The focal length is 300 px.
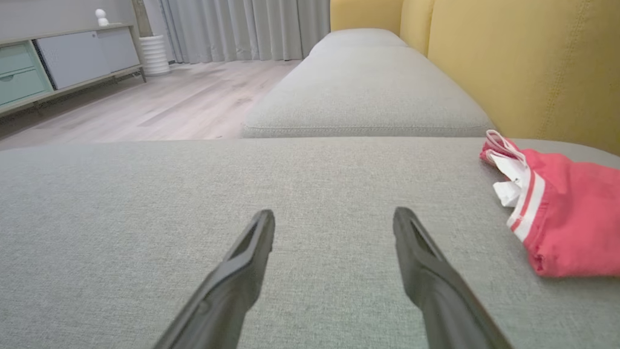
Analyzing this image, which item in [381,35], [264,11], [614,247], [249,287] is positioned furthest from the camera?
[264,11]

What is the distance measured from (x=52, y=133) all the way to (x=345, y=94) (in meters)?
1.940

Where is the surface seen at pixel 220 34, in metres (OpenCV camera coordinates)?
(-1.056, -1.660, 3.703)

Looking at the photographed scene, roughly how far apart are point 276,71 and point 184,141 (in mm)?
2764

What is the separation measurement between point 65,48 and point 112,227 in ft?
8.403

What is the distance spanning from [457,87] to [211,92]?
2.049 meters

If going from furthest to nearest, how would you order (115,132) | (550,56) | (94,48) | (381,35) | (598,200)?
1. (94,48)
2. (381,35)
3. (115,132)
4. (550,56)
5. (598,200)

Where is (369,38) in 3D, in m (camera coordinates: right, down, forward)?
(0.352, -0.795, 1.774)

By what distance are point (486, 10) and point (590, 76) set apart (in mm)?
400

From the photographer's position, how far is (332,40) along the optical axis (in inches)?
75.71

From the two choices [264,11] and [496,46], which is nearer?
[496,46]

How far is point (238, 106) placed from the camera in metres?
2.029

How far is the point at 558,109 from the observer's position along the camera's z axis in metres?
0.495

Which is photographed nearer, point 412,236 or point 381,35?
point 412,236

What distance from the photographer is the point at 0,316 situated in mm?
201

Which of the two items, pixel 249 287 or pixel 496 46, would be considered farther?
pixel 496 46

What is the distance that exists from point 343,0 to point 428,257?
2895 mm

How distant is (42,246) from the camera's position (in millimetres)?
258

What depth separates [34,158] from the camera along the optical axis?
1.516 ft

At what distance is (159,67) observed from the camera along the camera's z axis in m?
3.230

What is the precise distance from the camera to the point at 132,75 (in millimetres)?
3149

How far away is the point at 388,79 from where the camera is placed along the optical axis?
77.9cm

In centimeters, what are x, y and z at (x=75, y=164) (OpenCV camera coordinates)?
(-31.6, -1.3, 41.6)
